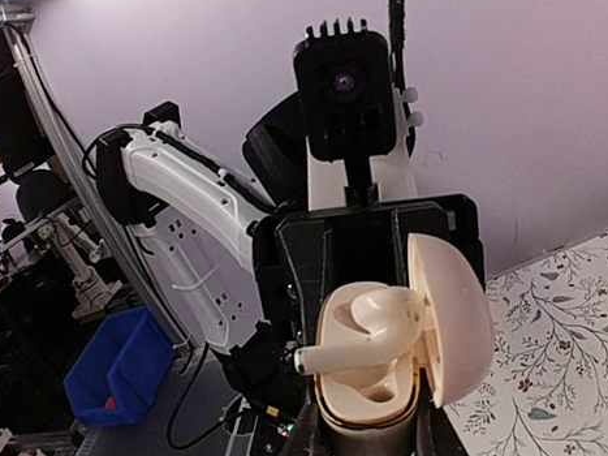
The remaining forward travel before the fingers are even with the small pale earbud is 1 cm.
As shown by the wrist cam, the gripper reaches the small pale earbud in aim by moving up.
